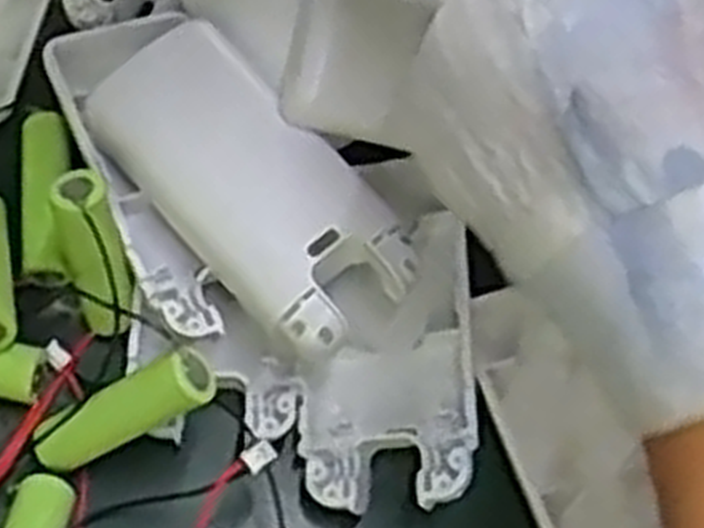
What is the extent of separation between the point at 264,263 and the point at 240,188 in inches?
0.82

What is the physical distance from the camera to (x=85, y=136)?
0.323 meters

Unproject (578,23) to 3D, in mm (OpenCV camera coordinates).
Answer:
(38, -41, 208)

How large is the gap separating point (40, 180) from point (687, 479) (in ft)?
0.678

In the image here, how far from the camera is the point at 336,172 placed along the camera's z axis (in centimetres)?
31.7

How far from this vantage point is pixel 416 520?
32.2 cm

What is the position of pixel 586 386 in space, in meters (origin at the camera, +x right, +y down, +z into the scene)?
(0.062, 0.032, 0.342)

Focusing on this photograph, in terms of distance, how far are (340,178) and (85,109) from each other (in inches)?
2.81

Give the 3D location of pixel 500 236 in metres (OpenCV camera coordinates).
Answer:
(0.028, -0.005, 0.236)

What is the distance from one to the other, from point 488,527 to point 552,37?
0.498 feet

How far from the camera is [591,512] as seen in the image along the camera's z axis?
1.082 ft

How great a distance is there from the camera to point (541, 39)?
0.692 feet

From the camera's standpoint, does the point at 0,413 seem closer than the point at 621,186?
No

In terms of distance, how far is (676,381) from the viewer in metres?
0.207

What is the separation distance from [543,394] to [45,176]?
0.149 m

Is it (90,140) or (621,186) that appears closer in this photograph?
(621,186)

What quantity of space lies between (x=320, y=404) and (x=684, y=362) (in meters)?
0.138

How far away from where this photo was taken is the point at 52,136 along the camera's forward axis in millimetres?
346

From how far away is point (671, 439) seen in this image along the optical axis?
20.8 cm

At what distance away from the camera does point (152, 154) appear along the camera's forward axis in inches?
12.49
